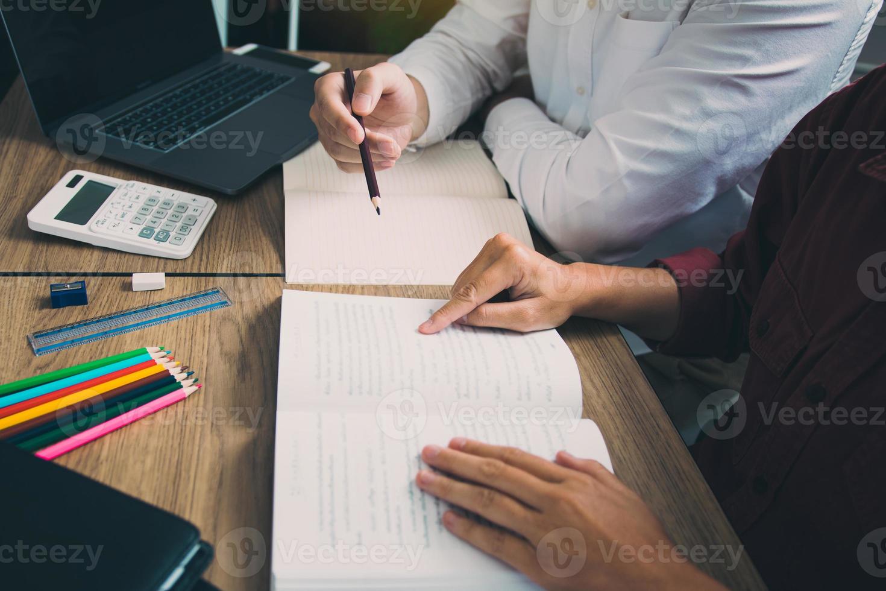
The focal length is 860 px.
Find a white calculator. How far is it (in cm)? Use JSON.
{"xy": [123, 214], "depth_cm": 72.8}
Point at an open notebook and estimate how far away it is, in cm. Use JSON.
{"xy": [407, 222], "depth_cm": 78.0}
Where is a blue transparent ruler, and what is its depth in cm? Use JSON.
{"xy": [126, 321], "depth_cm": 65.1}
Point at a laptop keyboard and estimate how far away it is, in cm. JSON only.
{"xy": [194, 107], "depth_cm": 87.7}
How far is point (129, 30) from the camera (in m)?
0.864
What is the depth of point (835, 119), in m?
0.688
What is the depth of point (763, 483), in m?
0.688
